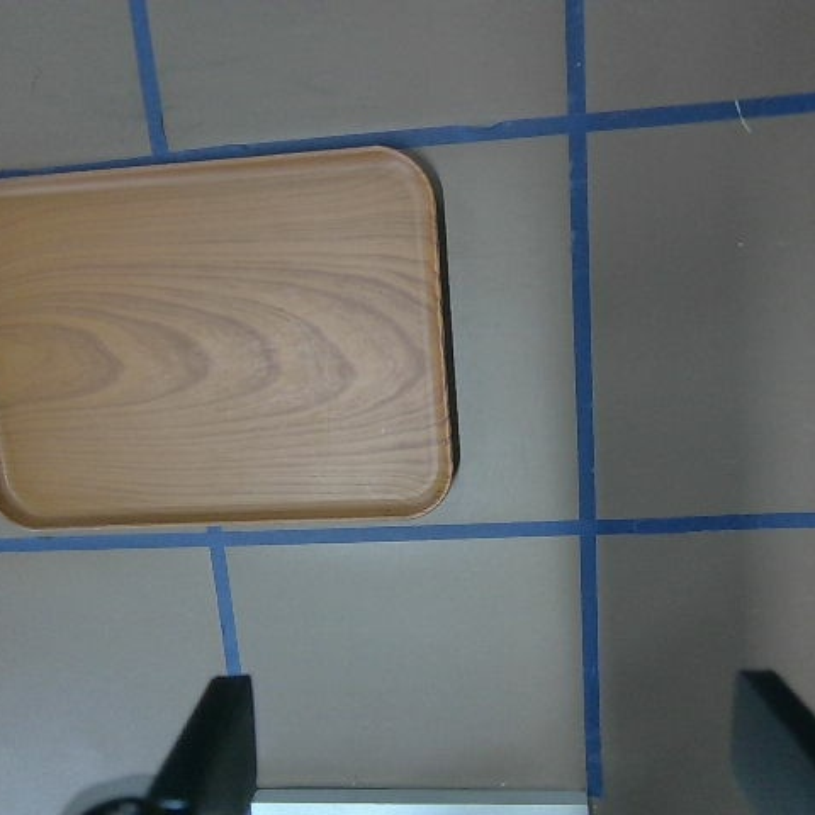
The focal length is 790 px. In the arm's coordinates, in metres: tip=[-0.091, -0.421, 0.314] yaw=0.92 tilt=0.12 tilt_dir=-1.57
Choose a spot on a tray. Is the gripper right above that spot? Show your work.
Tray: at (202, 343)
Going straight down, the gripper lands at: (503, 404)
Error right in the picture ≈ -0.184 m
Error up in the picture ≈ 0.040 m
Picture right, in the arm's axes = (cos(yaw), sin(yaw)) = (cos(0.92), sin(0.92)) = (0.606, 0.796)
Picture up, in the arm's axes = (-sin(yaw), cos(yaw)) = (-0.796, 0.606)
Move = error right × picture right + error up × picture up = -0.184 × (0.606, 0.796) + 0.040 × (-0.796, 0.606) = (-0.143, -0.122) m
New position = tip + move = (-0.091, -0.421) + (-0.143, -0.122) = (-0.234, -0.543) m
Distance to move = √((-0.143)² + (-0.122)²) = 0.188 m
Lined up (within 0.02 m)? 0.188 ≥ 0.02, so no
